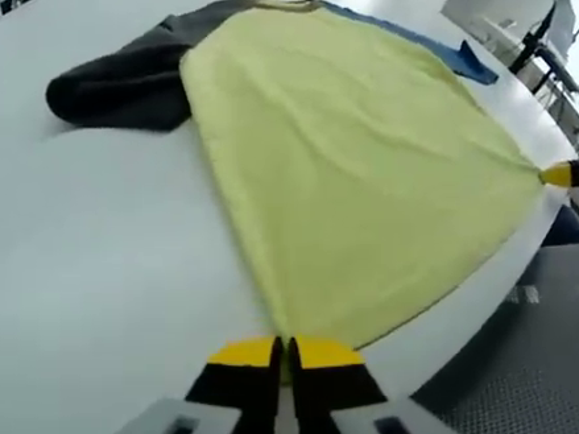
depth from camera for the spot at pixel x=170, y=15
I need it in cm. Maybe 27.0 cm.
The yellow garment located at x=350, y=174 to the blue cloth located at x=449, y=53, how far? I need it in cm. 43.0 cm
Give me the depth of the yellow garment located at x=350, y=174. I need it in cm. Approximately 18.4 cm.
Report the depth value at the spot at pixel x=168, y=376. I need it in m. Close to 0.108 m.
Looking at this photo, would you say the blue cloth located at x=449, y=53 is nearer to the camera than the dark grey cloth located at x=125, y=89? No
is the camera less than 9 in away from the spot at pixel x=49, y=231 Yes
